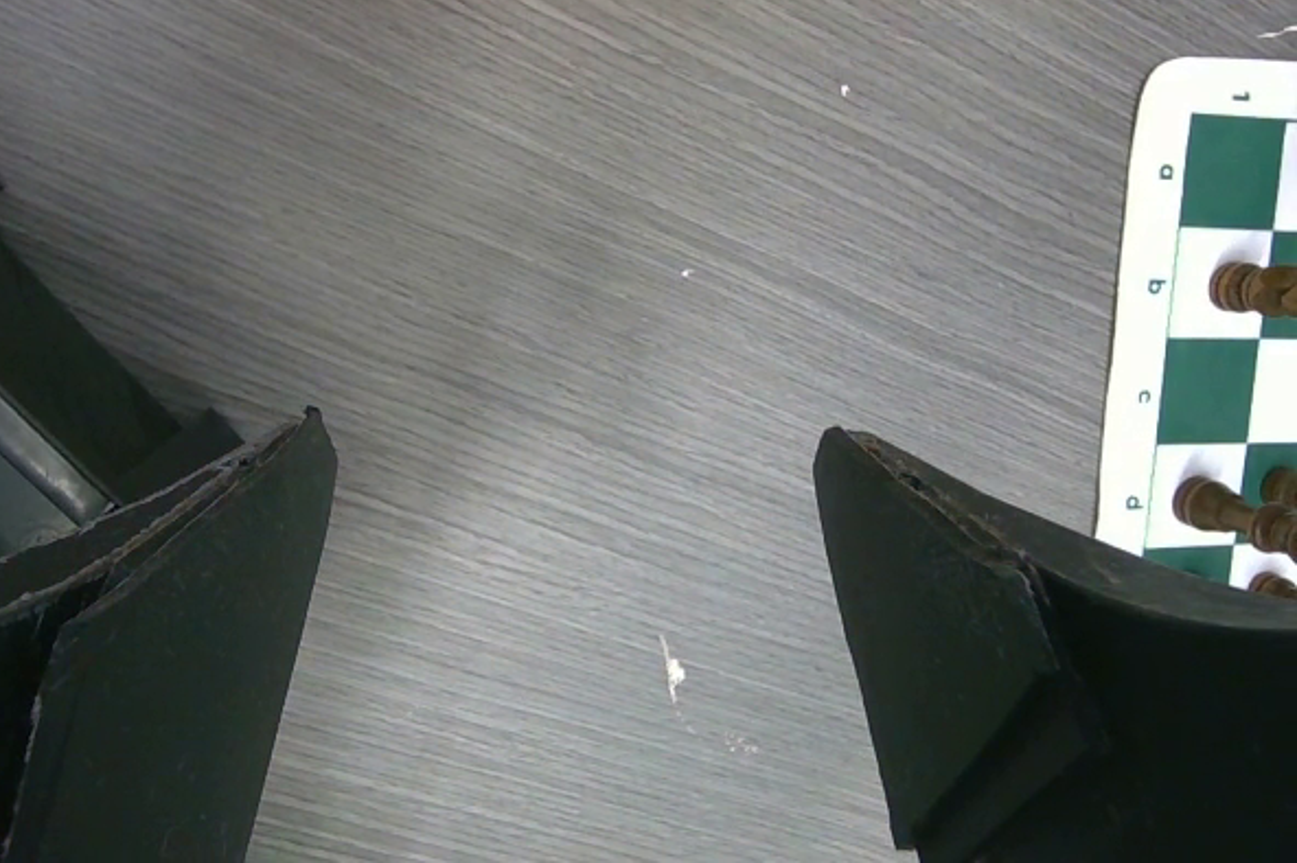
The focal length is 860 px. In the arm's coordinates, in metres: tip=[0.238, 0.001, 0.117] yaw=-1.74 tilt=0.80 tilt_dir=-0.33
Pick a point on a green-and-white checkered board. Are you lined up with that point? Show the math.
Green-and-white checkered board: pixel (1201, 386)
Spot straight below the gripper: (520, 372)
Gap right in the image ~ 0.232 m
Gap up in the image ~ -0.009 m
Image right, in the arm's axes = (cos(yaw), sin(yaw)) = (cos(-1.74), sin(-1.74)) = (-0.168, -0.986)
Image up, in the arm's axes = (-sin(yaw), cos(yaw)) = (0.986, -0.168)
Move = gap right * image right + gap up * image up = 0.232 * (-0.168, -0.986) + (-0.009) * (0.986, -0.168) = (-0.048, -0.227) m
Goal = tip + move = (0.238, 0.001) + (-0.048, -0.227) = (0.190, -0.226) m
Distance to move = sqrt((-0.048)**2 + (-0.227)**2) = 0.232 m
Lined up (within 0.02 m)? 0.232 >= 0.02, so no
